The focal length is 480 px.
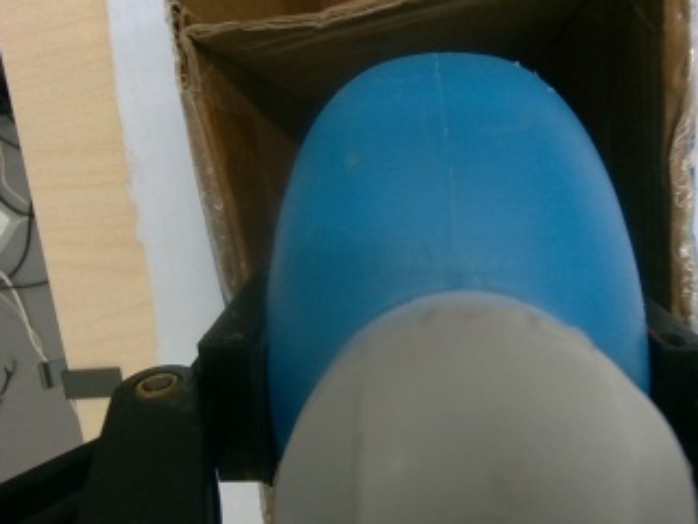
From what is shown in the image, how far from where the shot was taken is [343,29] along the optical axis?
0.337 ft

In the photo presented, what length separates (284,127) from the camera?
0.15 meters

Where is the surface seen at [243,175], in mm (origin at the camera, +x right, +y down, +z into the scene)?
(-25, -21, 117)

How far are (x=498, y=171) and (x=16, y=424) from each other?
1.45 m

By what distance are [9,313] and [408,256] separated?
4.389 ft

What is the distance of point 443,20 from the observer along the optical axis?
0.11 metres

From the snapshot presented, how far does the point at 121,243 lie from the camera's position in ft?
1.05

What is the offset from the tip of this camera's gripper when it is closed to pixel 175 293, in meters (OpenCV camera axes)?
(-0.125, 0.012, 0.189)

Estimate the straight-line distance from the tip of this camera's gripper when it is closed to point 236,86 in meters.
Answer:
0.07

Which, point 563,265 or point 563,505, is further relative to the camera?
point 563,265

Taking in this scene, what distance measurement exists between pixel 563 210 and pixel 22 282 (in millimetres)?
1304

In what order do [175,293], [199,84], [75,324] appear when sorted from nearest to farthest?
[199,84], [175,293], [75,324]

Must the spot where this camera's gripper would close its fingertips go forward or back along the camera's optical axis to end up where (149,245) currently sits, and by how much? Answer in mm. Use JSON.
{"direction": "forward", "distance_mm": 188}

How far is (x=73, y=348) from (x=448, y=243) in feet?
1.13

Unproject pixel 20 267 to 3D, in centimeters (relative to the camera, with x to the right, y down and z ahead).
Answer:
(-73.7, 1.3, 112.0)

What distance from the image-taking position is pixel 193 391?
0.256 feet

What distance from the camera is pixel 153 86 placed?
11.15 inches

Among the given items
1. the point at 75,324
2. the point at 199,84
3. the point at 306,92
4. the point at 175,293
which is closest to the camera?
the point at 199,84

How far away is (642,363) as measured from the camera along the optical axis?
7.6cm

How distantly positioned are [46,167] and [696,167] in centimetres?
38.8

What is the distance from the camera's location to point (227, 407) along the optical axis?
0.08 meters

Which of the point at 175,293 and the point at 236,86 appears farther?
the point at 175,293

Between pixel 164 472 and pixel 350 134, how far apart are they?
0.06m

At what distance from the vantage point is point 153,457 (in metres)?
0.07

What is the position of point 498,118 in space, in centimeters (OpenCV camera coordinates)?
(2.6, -2.5, 8.2)

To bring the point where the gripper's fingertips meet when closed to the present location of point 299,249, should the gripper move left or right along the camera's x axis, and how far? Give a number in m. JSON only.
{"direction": "left", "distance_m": 0.027}

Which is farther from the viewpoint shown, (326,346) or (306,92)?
(306,92)
